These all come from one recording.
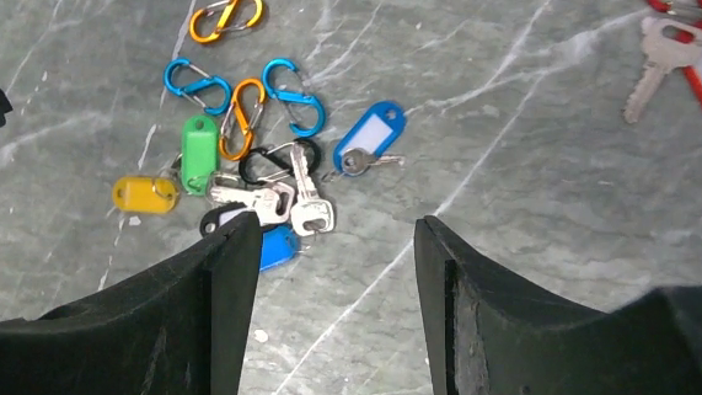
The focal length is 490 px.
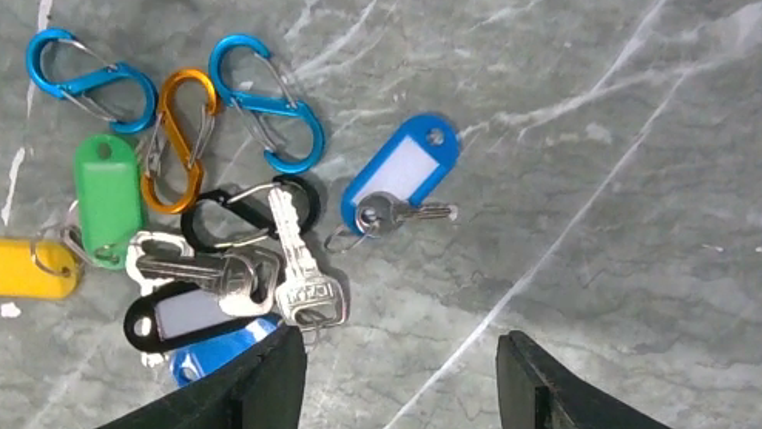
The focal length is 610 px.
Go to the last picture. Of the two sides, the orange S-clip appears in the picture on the left.
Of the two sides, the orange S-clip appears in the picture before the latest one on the left.
